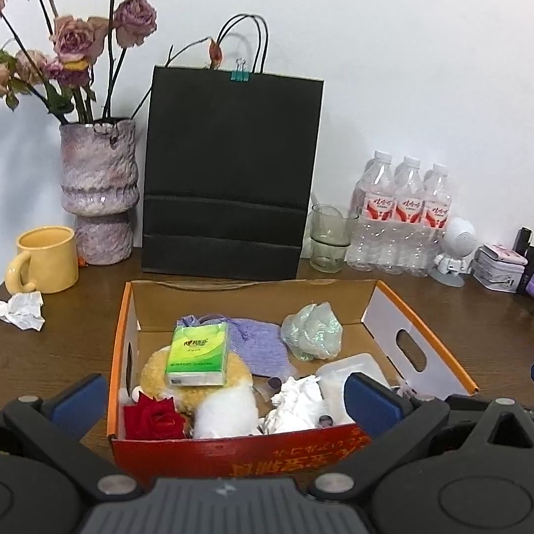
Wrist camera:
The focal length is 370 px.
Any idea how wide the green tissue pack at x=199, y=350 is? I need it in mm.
approximately 51mm
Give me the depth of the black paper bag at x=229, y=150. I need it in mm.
approximately 528mm
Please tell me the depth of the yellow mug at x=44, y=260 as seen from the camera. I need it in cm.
approximately 49.5cm
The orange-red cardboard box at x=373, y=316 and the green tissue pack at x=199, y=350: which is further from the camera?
the orange-red cardboard box
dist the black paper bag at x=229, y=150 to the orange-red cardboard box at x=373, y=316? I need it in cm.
approximately 31.6cm
